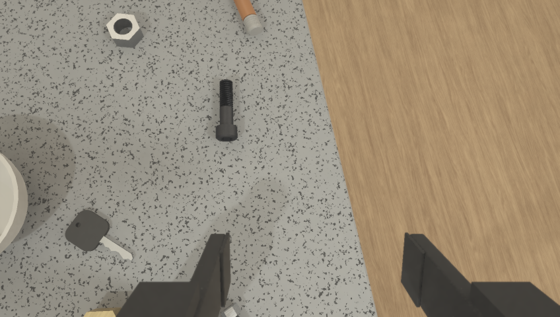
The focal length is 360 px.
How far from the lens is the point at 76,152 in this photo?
30.9 cm

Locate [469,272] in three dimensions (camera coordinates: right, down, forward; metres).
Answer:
(0.630, 0.379, 1.213)

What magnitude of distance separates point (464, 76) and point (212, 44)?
1.317 metres

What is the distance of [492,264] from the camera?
1.224 metres

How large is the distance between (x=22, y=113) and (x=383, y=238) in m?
1.114

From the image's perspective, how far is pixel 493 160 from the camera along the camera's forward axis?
131.6cm

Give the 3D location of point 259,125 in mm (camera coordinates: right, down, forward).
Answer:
(-19, -29, 326)

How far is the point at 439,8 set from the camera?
4.792 feet

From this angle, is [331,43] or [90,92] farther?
[331,43]

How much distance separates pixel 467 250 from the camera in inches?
48.43

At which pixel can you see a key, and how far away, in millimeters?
(92,234), 291 millimeters

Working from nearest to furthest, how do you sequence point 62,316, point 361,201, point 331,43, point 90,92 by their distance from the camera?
1. point 62,316
2. point 90,92
3. point 361,201
4. point 331,43

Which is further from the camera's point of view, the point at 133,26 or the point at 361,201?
the point at 361,201

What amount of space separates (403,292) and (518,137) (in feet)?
2.363

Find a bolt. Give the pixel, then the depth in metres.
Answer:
(226, 113), 0.311 metres

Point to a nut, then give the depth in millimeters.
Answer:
(122, 24), 335 millimeters

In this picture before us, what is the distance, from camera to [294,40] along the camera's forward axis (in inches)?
13.76

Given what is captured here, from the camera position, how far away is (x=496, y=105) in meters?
1.371

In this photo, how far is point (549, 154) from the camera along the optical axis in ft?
4.386

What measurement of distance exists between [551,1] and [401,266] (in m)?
1.274
